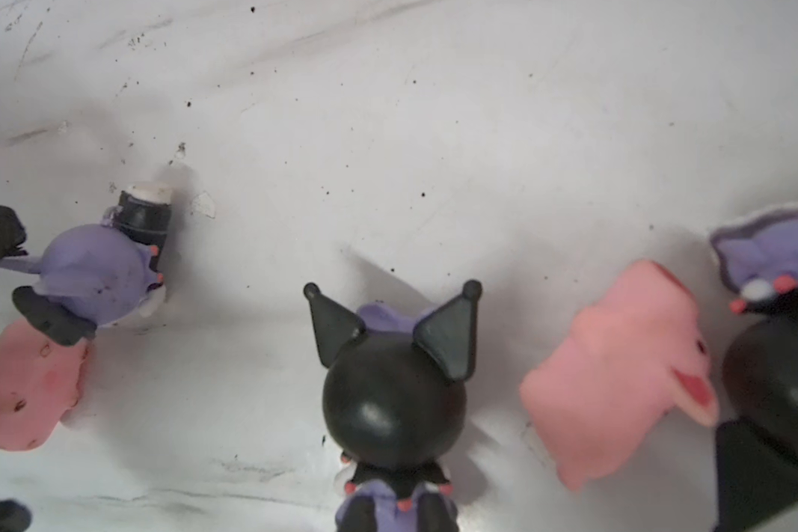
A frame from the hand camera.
If the robot picked up the figurine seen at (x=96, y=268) and set it down at the pink pig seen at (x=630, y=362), would the object move farther from the camera or closer to the camera?
closer

Given that the pink pig won't move, must the figurine go left or right to reach it?
right

To land on the figurine, should the pink pig move up or down on screen?
up

